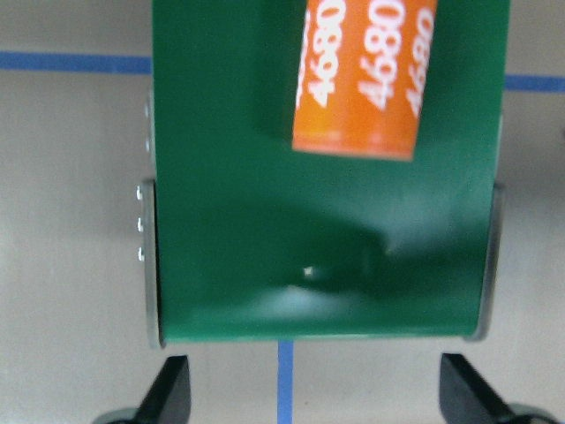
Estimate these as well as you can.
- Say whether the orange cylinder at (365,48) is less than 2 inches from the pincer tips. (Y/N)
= N
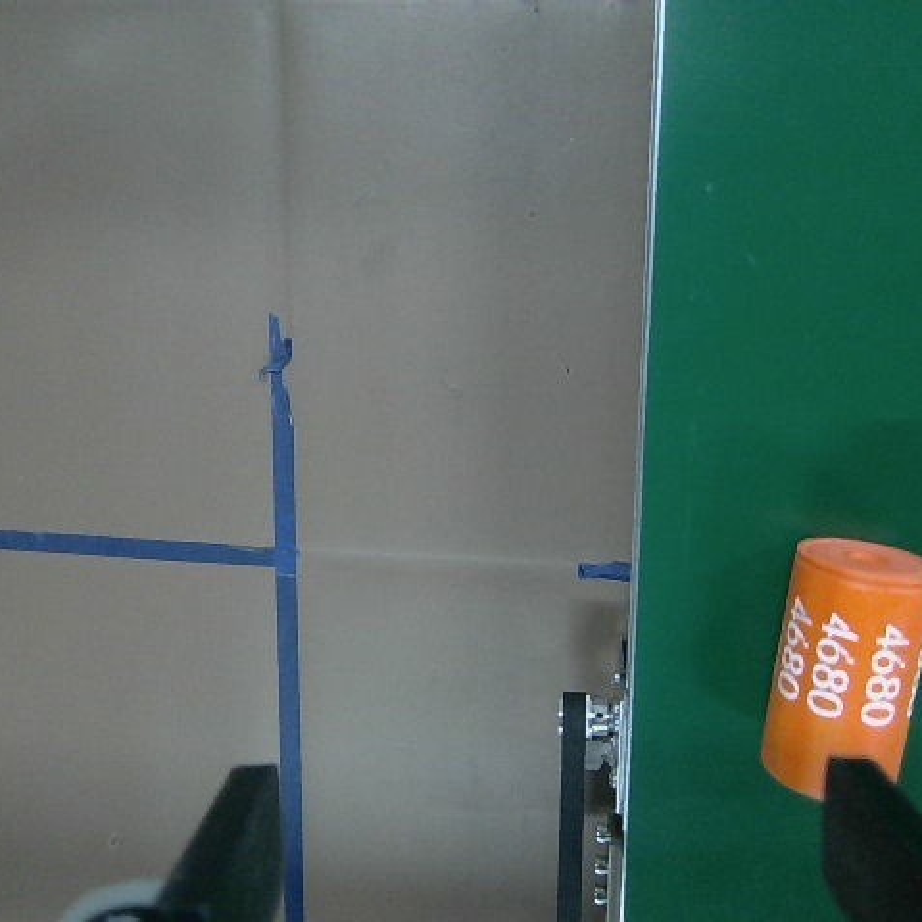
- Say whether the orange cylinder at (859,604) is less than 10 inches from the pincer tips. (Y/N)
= Y
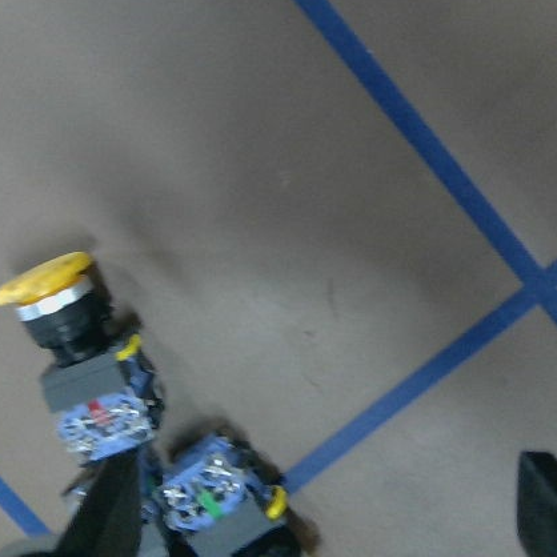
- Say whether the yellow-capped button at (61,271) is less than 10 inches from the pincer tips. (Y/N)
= Y
